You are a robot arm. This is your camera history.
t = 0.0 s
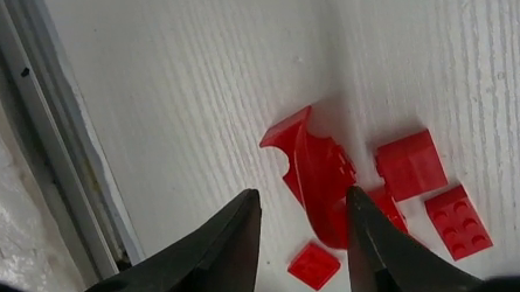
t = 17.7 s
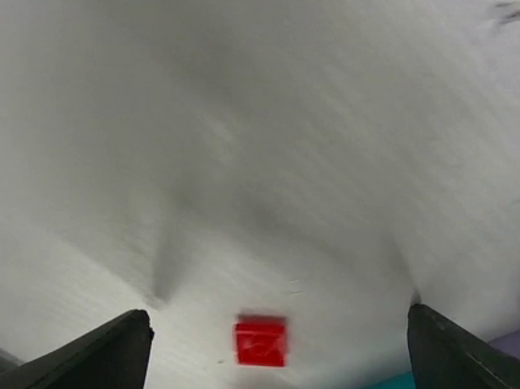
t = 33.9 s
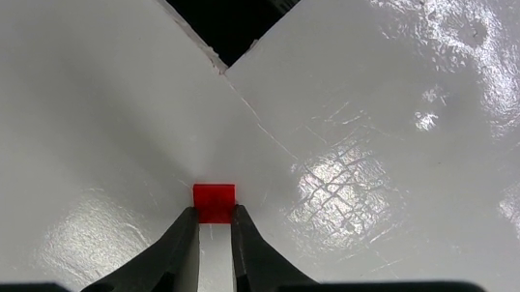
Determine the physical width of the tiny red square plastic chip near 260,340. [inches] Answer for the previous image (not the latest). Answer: It's about 0.7 inches across.
